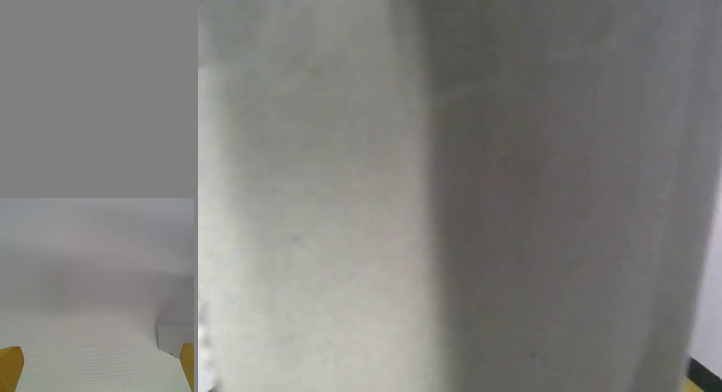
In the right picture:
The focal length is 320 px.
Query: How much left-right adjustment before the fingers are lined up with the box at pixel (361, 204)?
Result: It's 3.7 cm to the left.
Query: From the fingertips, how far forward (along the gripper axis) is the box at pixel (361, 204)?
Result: 3.3 cm ahead.
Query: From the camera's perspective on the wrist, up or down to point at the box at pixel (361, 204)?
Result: Looks like up.
